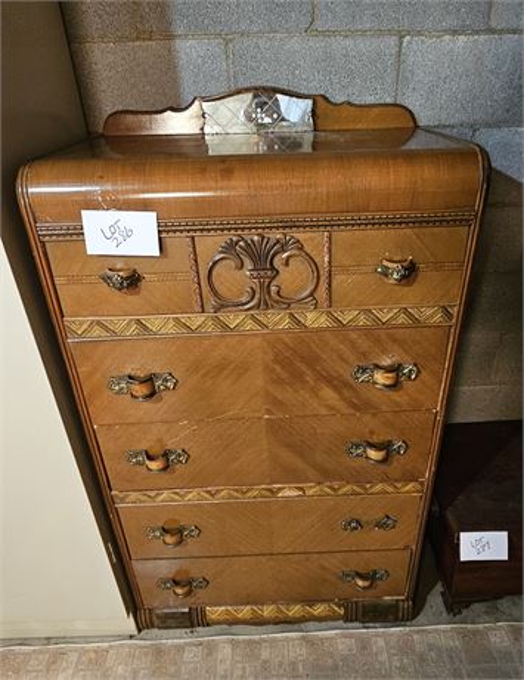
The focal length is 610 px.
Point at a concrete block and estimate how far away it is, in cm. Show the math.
Pixel: (319, 65)
Opposite edges: (232, 59), (396, 71)
Apparent span = sqrt((396 - 232)^2 + (71 - 59)^2) = 164 px
Real span ≈ 39.5 cm
Distance = focal length * real span / apparent span = 610 * 39.5 / 164 = 146.9 cm
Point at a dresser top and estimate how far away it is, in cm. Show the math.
Pixel: (256, 178)
Opposite edges: (21, 182), (481, 169)
Apparent span = sqrt((481 - 21)^2 + (182 - 169)^2) = 460 px
Real span ≈ 81.4 cm
Distance = focal length * real span / apparent span = 610 * 81.4 / 460 = 107.9 cm
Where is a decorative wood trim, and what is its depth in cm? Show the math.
Pixel: (276, 223)
Opposite edges: (37, 229), (474, 218)
Apparent span = sqrt((474 - 37)^2 + (229 - 218)^2) = 437 px
Real span ≈ 79.3 cm
Distance = focal length * real span / apparent span = 610 * 79.3 / 437 = 110.7 cm
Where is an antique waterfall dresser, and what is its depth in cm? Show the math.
Pixel: (262, 346)
Opposite edges: (253, 93), (275, 621)
Apparent span = sqrt((275 - 253)^2 + (621 - 93)^2) = 528 px
Real span ≈ 108.7 cm
Distance = focal length * real span / apparent span = 610 * 108.7 / 528 = 125.6 cm
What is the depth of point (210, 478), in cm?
140.2
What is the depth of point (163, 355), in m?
1.239
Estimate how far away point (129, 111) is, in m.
1.484
